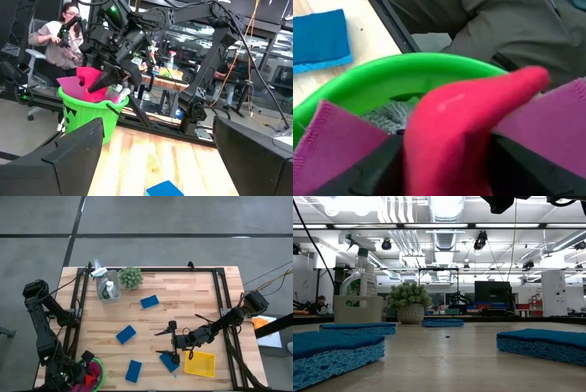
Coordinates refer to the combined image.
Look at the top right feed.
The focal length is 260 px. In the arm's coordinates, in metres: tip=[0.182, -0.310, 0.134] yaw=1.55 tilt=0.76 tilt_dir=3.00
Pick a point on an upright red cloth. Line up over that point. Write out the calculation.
Upright red cloth: at (456, 133)
Where the gripper would land: (446, 141)
Offset right in the image ≈ -0.003 m
Offset up in the image ≈ -0.005 m, after correcting for the viewing angle (in raw pixels, the point is above the landing spot)
Image right, in the arm's axes = (cos(yaw), sin(yaw)) = (cos(1.55), sin(1.55)) = (0.021, 1.000)
Image up, in the arm's axes = (-sin(yaw), cos(yaw)) = (-1.000, 0.021)
Move = offset right · image right + offset up · image up = -0.003 · (0.021, 1.000) + (-0.005) · (-1.000, 0.021) = (0.005, -0.003) m
New position = tip + move = (0.182, -0.310) + (0.005, -0.003) = (0.187, -0.313) m
Length of the move = √(0.005² + (-0.003)²) = 0.006 m
Already lined up (within 0.02 m)? 0.006 < 0.02, so yes
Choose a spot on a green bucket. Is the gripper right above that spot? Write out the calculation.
Green bucket: at (429, 70)
Where the gripper would land: (446, 141)
Offset right in the image ≈ -0.005 m
Offset up in the image ≈ 0.043 m
Image right, in the arm's axes = (cos(yaw), sin(yaw)) = (cos(1.55), sin(1.55)) = (0.021, 1.000)
Image up, in the arm's axes = (-sin(yaw), cos(yaw)) = (-1.000, 0.021)
Move = offset right · image right + offset up · image up = -0.005 · (0.021, 1.000) + 0.043 · (-1.000, 0.021) = (-0.043, -0.004) m
New position = tip + move = (0.182, -0.310) + (-0.043, -0.004) = (0.139, -0.314) m
Length of the move = √((-0.043)² + (-0.004)²) = 0.043 m
Lined up (within 0.02 m)? 0.043 ≥ 0.02, so no
